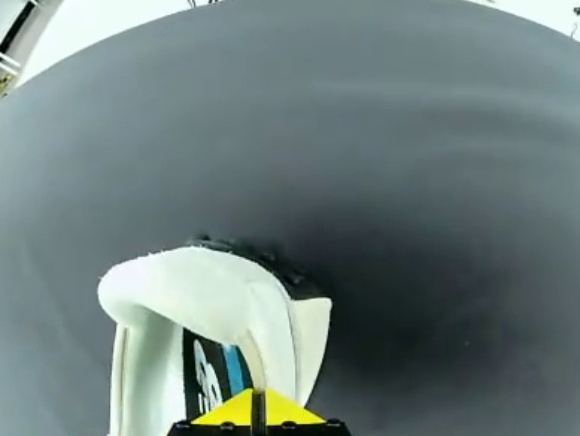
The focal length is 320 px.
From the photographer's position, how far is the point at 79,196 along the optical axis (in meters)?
0.233

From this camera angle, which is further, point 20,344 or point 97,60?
point 97,60

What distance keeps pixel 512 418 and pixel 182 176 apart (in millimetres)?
290

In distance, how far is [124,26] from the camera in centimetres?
144.1

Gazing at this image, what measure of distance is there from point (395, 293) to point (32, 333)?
318 millimetres

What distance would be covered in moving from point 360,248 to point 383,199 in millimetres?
35

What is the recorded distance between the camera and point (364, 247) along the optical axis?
0.185 metres

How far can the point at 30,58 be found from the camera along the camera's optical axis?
166.3cm

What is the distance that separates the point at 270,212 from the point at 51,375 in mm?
247

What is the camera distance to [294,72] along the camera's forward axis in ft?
0.735

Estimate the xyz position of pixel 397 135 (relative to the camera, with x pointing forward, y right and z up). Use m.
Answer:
(0.199, 0.072, 0.057)

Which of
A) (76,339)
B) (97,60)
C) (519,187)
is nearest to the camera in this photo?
(519,187)

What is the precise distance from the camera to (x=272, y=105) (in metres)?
0.219

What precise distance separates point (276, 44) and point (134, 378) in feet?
0.832

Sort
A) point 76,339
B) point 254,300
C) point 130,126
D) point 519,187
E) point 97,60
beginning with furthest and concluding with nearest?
point 97,60
point 130,126
point 76,339
point 519,187
point 254,300

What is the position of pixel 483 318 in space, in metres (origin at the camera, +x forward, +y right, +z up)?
(0.163, 0.123, -0.056)

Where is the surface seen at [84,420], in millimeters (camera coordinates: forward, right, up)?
(184, -174, -166)

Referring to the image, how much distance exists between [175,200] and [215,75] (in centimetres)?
11.0

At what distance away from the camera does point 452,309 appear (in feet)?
0.550

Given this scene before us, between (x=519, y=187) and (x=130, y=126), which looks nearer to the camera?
(x=519, y=187)

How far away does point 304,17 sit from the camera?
9.42 inches

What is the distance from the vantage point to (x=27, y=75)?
1.595 m
